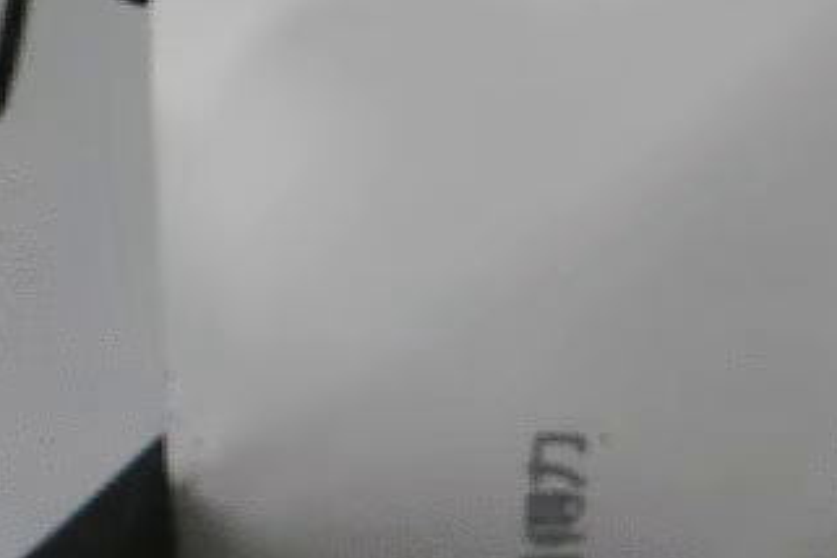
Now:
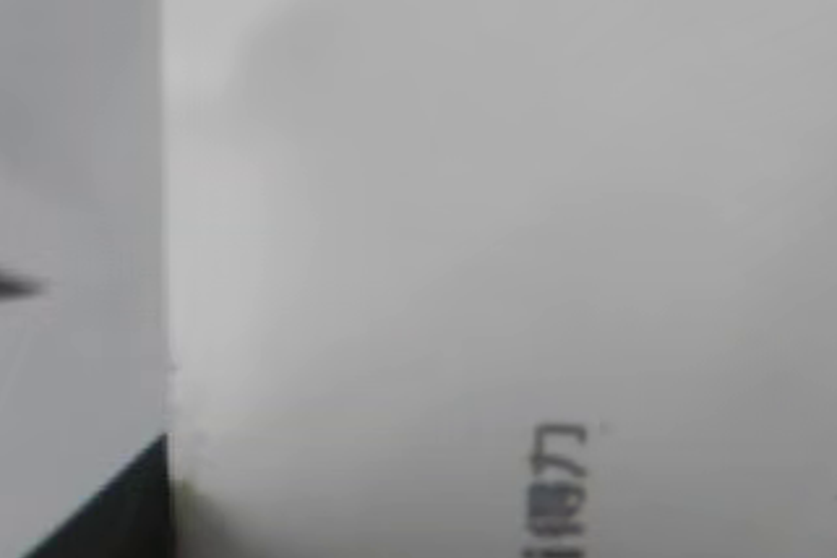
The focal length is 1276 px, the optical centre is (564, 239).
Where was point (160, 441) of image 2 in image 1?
on the gripper
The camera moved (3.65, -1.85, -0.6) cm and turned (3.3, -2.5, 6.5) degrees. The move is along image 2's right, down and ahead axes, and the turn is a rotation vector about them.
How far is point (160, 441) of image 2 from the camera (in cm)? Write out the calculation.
Match in image 1: it moves with the camera, so can't triangulate
Depth ≈ 11.0 cm
